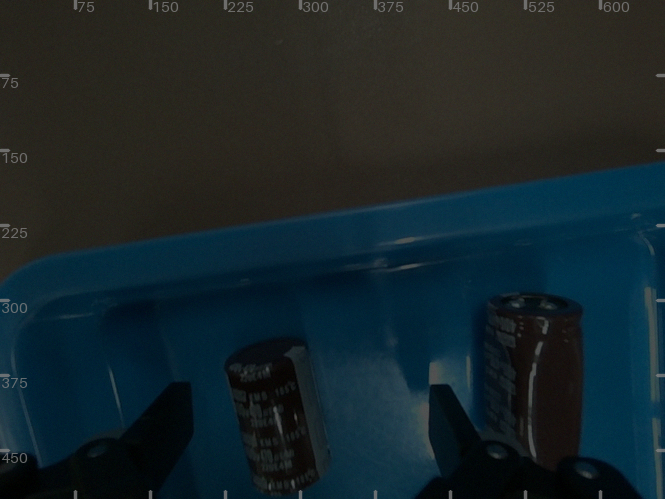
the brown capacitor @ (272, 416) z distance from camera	5.1 inches
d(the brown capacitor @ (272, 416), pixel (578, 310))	4.2 inches
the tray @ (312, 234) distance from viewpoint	4.7 inches
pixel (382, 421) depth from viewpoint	6.3 inches
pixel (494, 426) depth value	5.8 inches
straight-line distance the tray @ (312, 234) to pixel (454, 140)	2.6 inches
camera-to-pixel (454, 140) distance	5.8 inches
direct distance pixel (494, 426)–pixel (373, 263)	2.9 inches
